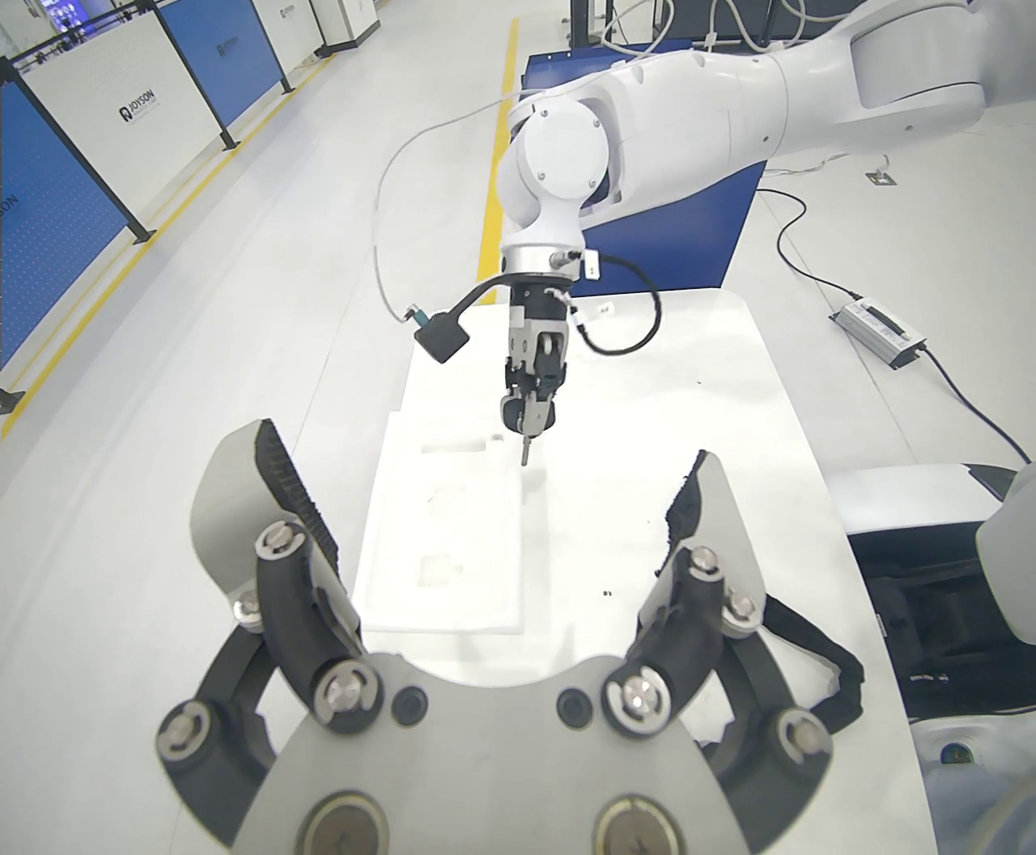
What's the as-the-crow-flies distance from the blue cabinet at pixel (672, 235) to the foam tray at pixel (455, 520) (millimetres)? The segment joining the blue cabinet at pixel (672, 235) and the foam tray at pixel (455, 520) has a length of 623 millimetres.
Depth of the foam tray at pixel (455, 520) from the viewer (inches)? The range from the camera to the foam tray at pixel (455, 520) is 19.6 inches.
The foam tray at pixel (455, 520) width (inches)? The foam tray at pixel (455, 520) measures 7.8 inches across.
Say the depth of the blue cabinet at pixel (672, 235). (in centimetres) Looking through the camera, the blue cabinet at pixel (672, 235) is about 68.1 centimetres away.
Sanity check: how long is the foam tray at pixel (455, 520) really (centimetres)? Measured along its longest side, the foam tray at pixel (455, 520) is about 27.9 centimetres.
